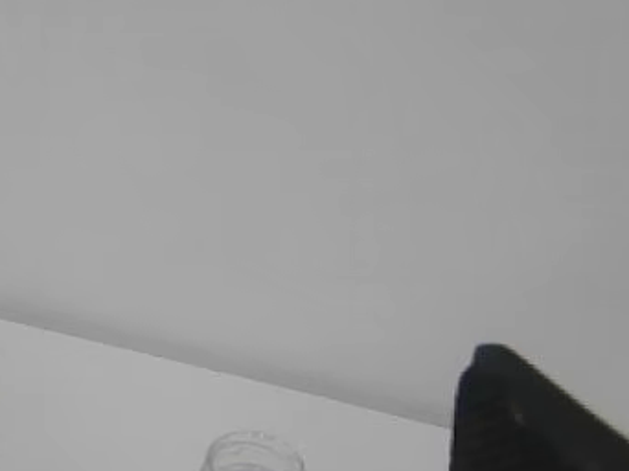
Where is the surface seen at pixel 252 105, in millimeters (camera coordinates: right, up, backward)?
(-36, 76, -525)

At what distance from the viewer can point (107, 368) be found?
56.7 cm

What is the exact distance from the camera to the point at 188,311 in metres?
0.592

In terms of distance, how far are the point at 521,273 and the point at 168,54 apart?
24.5 cm

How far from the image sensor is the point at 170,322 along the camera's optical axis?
1.961 ft

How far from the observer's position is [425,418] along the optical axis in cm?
60.0

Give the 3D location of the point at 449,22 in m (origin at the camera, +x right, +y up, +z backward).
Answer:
(0.072, 0.115, -0.492)

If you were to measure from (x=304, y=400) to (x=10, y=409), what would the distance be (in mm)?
180

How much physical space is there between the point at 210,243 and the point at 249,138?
77 millimetres

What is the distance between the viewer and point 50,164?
559mm

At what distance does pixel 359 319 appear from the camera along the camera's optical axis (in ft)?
1.893

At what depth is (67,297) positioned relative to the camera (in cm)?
60.0

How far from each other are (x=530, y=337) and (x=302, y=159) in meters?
0.176

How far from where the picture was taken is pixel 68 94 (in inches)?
21.13

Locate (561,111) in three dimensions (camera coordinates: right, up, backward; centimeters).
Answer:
(13.3, 6.8, -50.5)

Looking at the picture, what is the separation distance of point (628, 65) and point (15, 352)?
397 mm

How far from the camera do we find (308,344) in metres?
0.590

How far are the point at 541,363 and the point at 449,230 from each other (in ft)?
0.336
